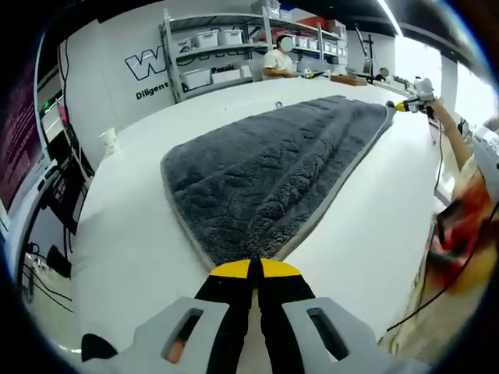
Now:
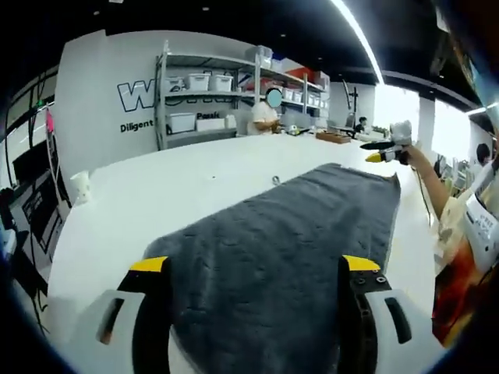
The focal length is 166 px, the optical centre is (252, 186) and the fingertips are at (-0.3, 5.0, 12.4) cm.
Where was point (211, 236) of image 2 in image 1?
[214, 138]
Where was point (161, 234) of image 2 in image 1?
[177, 146]
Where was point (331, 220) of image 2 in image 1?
[319, 127]
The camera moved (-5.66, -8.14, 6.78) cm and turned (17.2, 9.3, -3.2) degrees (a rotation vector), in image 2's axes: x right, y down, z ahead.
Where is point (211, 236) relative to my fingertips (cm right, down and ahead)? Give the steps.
Same point in image 1: (214, 138)
Lens distortion: too large to triangulate
Estimated depth ≈ 24.1 cm
Right of the camera ≈ -6.4 cm
Down from the camera ≈ 7.6 cm
Offset = (right, down, depth) - fingertips = (-6.4, 7.6, 24.1) - (-0.3, 5.0, 12.4) = (-6.1, 2.6, 11.7) cm
If I closed now, would that point be between the fingertips? no
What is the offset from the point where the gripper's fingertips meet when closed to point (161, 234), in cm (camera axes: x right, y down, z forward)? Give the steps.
Same point in image 1: (177, 146)
Lens distortion: too large to triangulate
Estimated depth ≈ 24.6 cm
Right of the camera ≈ -15.7 cm
Down from the camera ≈ 8.2 cm
Offset = (right, down, depth) - fingertips = (-15.7, 8.2, 24.6) - (-0.3, 5.0, 12.4) = (-15.4, 3.2, 12.2) cm
If I closed now, would that point be between the fingertips? no
